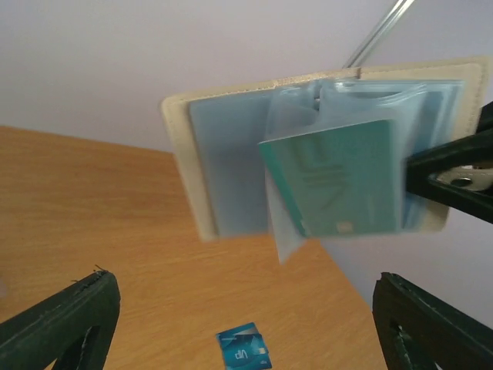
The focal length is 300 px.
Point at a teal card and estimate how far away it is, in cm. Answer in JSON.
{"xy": [337, 176], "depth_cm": 14.8}
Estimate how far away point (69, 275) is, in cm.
39.1
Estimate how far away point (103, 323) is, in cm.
8.6
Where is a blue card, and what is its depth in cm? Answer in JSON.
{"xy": [245, 352], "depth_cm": 45.4}
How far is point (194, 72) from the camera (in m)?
0.636
